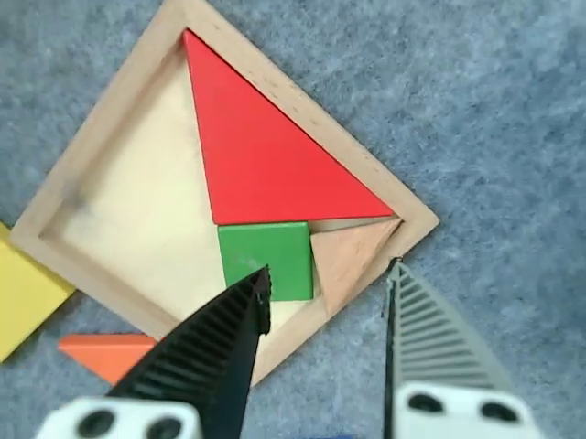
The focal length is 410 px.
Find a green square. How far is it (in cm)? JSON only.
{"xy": [271, 256], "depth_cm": 16.3}
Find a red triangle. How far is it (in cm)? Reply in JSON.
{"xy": [265, 155], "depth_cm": 14.7}
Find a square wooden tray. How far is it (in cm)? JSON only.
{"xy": [302, 117], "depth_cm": 14.2}
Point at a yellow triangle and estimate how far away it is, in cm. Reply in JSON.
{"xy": [23, 297], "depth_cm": 17.7}
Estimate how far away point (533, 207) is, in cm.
16.0
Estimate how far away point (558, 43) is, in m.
0.137
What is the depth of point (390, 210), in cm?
15.4
